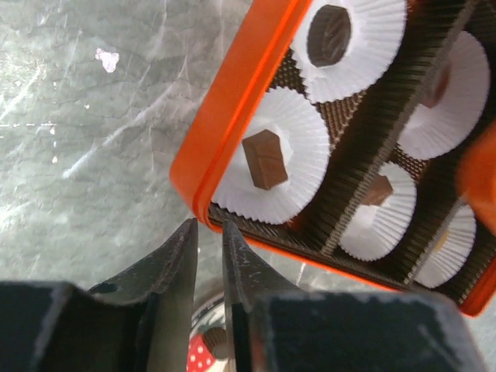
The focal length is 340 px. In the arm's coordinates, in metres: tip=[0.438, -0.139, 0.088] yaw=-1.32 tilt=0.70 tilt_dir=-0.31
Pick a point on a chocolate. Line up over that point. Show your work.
Chocolate: pixel (262, 149)
Where the gripper would land: (189, 206)
Error right in the picture ≈ 0.056 m
Error up in the picture ≈ 0.022 m
Picture right, in the arm's axes = (cos(yaw), sin(yaw)) = (cos(-1.32), sin(-1.32)) = (0.248, -0.969)
Picture up, in the arm's axes = (-sin(yaw), cos(yaw)) = (0.969, 0.248)
Move = error right × picture right + error up × picture up = 0.056 × (0.248, -0.969) + 0.022 × (0.969, 0.248) = (0.035, -0.049) m
New position = tip + move = (0.438, -0.139) + (0.035, -0.049) = (0.473, -0.188) m
Length of the move = √(0.035² + (-0.049)²) = 0.060 m
Lined up before moving (within 0.02 m)? 0.060 ≥ 0.02, so no
